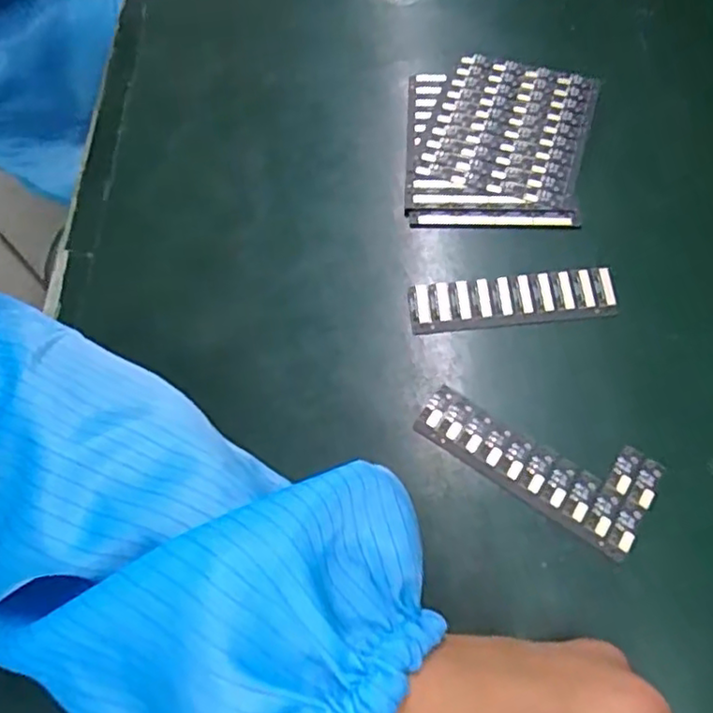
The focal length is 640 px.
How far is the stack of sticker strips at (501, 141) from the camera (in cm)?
36.9
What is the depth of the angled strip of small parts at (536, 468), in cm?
28.0
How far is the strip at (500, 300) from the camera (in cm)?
31.7
